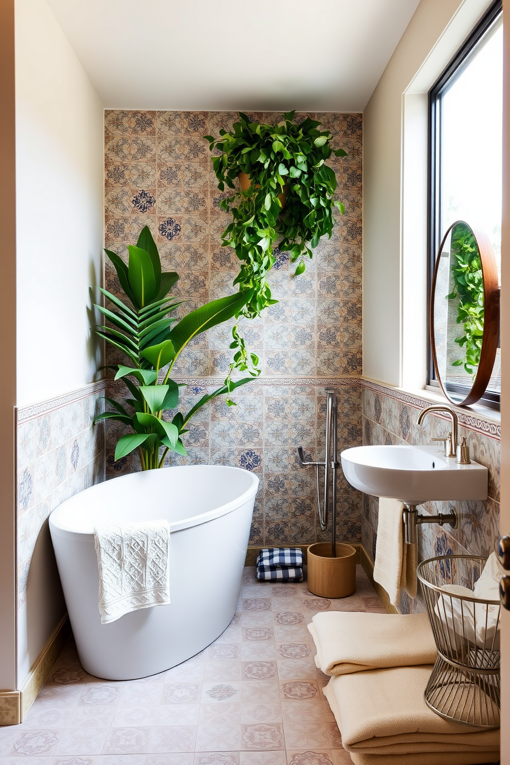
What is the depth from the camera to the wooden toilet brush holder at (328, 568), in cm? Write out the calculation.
Edge pixels: (330, 542), (330, 598)
Real size across the line of sight ≈ 29.2 cm
Size in pixels = 598 - 542 = 56 px
Focal length ≈ 550 px
Distance from the camera = focal length · real size / size in pixels = 550 · 29.2 / 56 = 286.8 cm
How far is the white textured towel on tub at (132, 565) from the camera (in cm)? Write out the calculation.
Edge pixels: (117, 524), (117, 620)
Real size across the line of sight ≈ 34.4 cm
Size in pixels = 620 - 524 = 96 px
Distance from the camera = focal length · real size / size in pixels = 550 · 34.4 / 96 = 197.1 cm
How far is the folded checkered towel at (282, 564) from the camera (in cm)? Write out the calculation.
Edge pixels: (256, 564), (302, 564)
Real size across the line of sight ≈ 25.8 cm
Size in pixels = 302 - 256 = 46 px
Distance from the camera = focal length · real size / size in pixels = 550 · 25.8 / 46 = 308.5 cm
